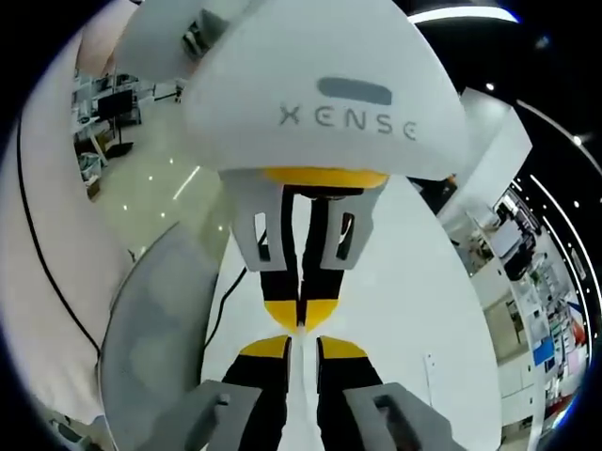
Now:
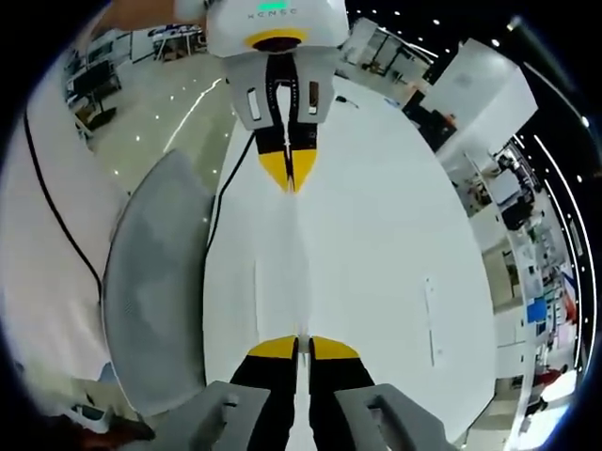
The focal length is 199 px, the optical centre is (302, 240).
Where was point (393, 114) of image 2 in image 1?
[397, 180]
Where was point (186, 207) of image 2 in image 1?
[190, 278]
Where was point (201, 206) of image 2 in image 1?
[205, 278]
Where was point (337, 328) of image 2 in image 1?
hidden
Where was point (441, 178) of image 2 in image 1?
[444, 245]
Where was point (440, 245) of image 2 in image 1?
[442, 316]
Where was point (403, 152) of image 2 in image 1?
[406, 222]
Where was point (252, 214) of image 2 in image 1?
[255, 293]
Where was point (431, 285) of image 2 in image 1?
[432, 357]
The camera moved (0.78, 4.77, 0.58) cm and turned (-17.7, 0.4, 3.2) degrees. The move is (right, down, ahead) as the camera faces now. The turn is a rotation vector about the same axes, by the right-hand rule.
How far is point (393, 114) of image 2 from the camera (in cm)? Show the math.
Match in image 1: (397, 180)
Lens distortion: too large to triangulate
Estimated depth ~ 111.0 cm
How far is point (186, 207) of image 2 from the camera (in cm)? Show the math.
Match in image 1: (190, 278)
Lens distortion: too large to triangulate
Estimated depth ~ 35.5 cm
